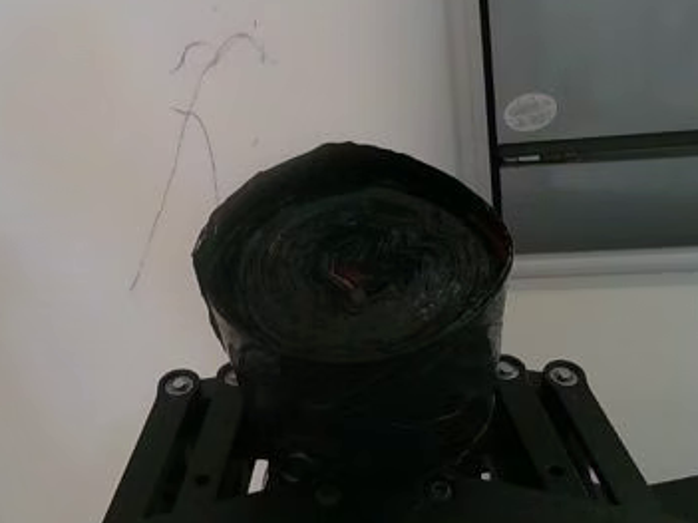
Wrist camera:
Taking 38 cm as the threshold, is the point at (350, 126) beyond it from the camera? Yes
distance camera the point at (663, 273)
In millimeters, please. 791 mm
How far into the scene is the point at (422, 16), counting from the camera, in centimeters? 74.9 cm
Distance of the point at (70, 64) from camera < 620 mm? Yes
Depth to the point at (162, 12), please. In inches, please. 12.3 in
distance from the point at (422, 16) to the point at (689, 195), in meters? 0.454 m
